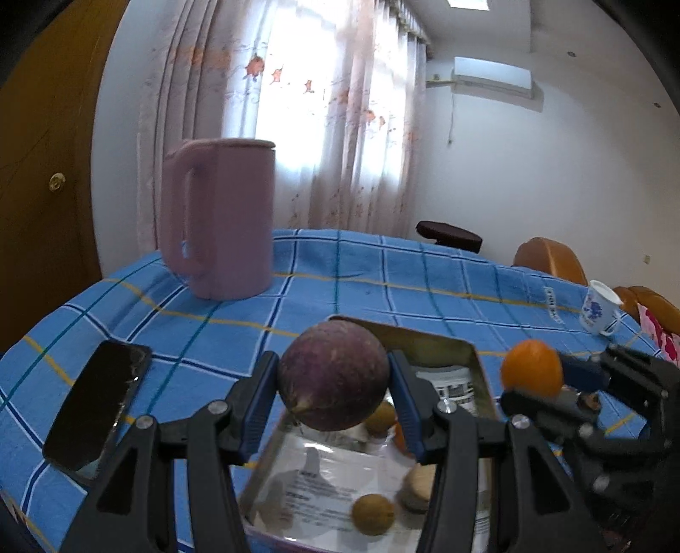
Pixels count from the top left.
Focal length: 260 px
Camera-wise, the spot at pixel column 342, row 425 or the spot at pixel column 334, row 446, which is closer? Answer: spot at pixel column 342, row 425
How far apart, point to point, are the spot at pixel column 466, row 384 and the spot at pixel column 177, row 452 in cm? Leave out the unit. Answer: 24.0
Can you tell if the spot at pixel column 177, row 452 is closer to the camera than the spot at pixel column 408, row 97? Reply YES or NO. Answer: YES
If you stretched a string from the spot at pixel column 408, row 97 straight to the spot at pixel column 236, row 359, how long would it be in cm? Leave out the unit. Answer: 241.9
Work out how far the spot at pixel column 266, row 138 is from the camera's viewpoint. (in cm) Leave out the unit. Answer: 95.0
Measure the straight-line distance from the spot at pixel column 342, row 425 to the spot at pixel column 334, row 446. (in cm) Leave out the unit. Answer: 9.0
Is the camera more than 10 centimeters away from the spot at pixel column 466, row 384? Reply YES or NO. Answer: YES
